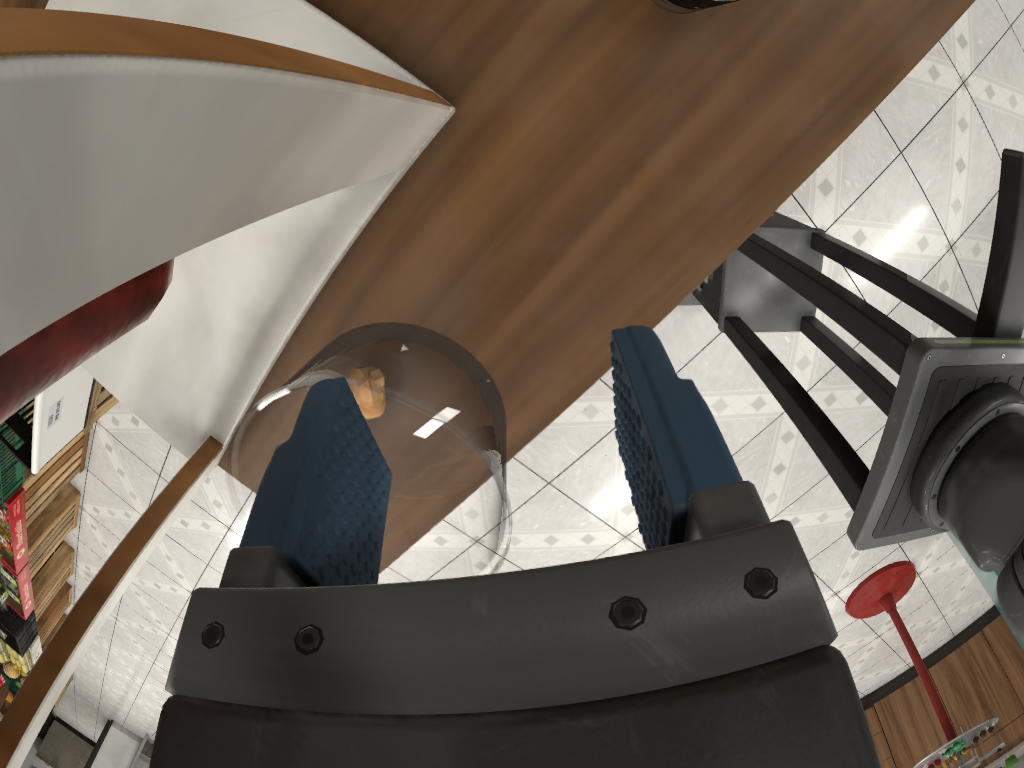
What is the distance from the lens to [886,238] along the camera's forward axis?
1057 millimetres

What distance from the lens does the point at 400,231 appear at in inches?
10.22

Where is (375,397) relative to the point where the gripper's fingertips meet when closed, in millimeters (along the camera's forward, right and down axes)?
(152, -72, 1)

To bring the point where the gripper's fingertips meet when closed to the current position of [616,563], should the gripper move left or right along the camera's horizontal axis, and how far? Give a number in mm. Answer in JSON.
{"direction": "right", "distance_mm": 20}

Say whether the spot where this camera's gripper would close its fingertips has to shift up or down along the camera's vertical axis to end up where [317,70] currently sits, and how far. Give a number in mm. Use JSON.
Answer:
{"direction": "up", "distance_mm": 67}

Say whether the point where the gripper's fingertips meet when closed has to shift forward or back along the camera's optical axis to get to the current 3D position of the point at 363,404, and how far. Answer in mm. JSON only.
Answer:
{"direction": "forward", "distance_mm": 153}

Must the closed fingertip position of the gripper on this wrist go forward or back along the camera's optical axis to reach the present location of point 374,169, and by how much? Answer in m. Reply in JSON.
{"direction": "forward", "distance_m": 0.046}

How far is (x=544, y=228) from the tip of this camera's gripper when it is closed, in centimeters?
15.4

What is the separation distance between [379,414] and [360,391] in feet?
0.082

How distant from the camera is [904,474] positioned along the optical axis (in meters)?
0.308

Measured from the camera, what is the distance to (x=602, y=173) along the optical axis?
0.788ft

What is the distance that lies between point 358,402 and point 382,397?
0.014 meters

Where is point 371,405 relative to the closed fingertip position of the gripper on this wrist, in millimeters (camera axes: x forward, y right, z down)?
(154, -75, 6)

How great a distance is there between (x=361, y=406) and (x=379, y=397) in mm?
12

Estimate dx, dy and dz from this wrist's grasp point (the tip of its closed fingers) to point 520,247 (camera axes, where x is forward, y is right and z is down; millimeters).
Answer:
(130, 10, -78)

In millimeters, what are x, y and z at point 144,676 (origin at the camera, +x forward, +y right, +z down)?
(2640, -2720, 2165)

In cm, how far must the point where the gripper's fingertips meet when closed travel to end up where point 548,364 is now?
16.5

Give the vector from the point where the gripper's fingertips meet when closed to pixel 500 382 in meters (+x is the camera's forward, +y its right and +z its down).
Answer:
(0.169, -0.001, -0.008)

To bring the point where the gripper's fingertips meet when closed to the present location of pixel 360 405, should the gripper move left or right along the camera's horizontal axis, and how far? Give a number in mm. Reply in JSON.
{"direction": "left", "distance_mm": 82}

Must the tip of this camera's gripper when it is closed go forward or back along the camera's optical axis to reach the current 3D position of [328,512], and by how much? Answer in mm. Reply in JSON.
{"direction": "back", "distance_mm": 33}
